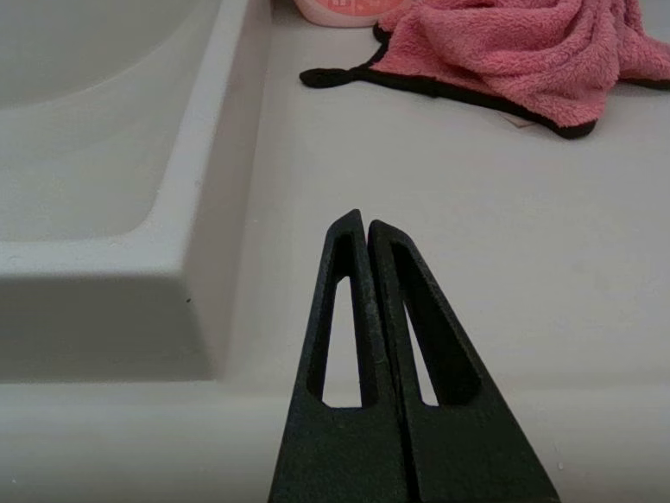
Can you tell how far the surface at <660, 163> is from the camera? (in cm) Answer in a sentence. The distance between the camera and the surface at <660, 163> comes out to 28.8 centimetres.
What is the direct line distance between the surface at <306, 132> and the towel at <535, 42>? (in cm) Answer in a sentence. The Euclidean distance from the surface at <306, 132> to the towel at <535, 42> measures 13.5 centimetres.
